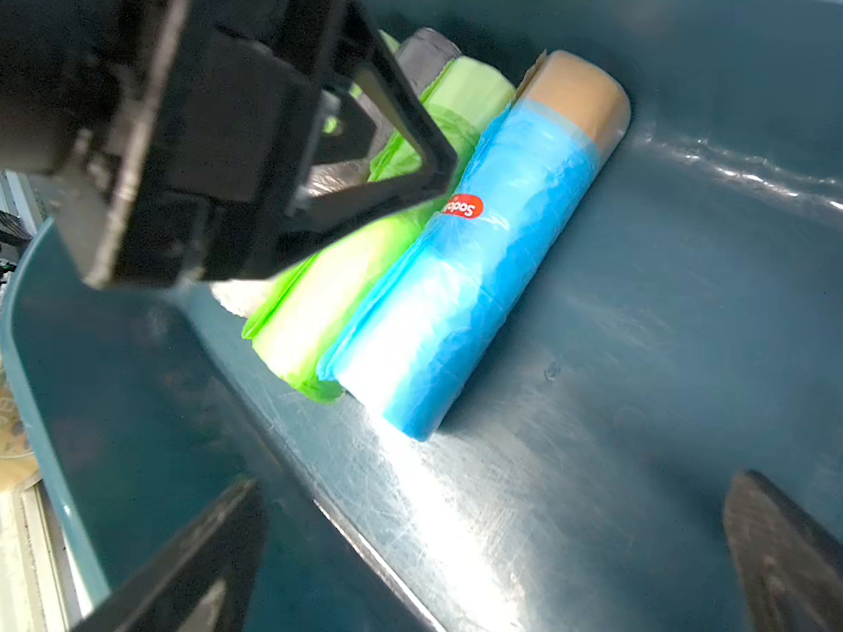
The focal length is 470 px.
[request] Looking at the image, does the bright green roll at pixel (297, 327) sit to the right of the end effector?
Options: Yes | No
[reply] No
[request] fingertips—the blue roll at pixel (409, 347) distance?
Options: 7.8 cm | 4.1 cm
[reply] 7.8 cm
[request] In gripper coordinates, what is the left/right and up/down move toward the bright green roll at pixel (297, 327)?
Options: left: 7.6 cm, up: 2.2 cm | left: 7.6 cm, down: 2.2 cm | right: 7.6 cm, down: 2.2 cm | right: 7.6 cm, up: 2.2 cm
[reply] left: 7.6 cm, down: 2.2 cm
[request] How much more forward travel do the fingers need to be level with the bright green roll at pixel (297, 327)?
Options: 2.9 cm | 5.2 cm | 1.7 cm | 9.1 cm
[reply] 9.1 cm
